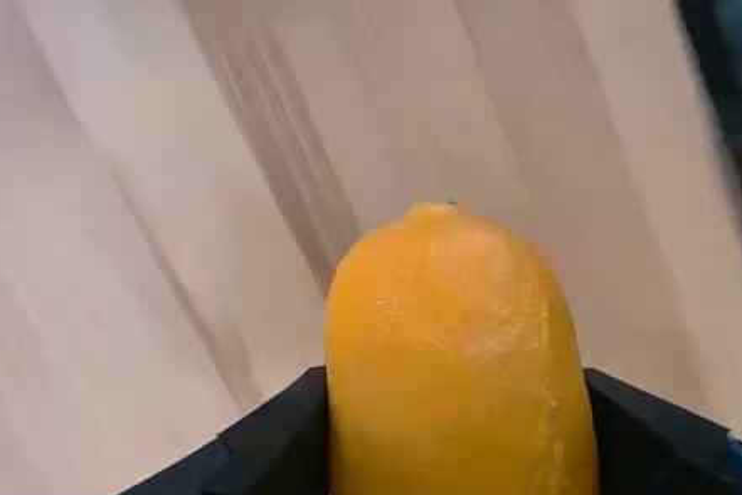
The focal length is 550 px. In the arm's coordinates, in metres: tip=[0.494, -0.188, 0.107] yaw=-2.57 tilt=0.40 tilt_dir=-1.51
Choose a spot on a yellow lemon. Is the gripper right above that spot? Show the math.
Yellow lemon: pixel (465, 457)
Spot straight below the gripper: (458, 403)
Gap right in the image ≈ -0.006 m
Gap up in the image ≈ -0.003 m
Image right, in the arm's axes = (cos(yaw), sin(yaw)) = (cos(-2.57), sin(-2.57)) = (-0.841, -0.541)
Image up, in the arm's axes = (-sin(yaw), cos(yaw)) = (0.541, -0.841)
Move = gap right × image right + gap up × image up = -0.006 × (-0.841, -0.541) + (-0.003) × (0.541, -0.841) = (0.003, 0.006) m
New position = tip + move = (0.494, -0.188) + (0.003, 0.006) = (0.497, -0.182) m
Distance to move = √(0.003² + 0.006²) = 0.007 m
Lined up (within 0.02 m)? 0.007 < 0.02, so yes
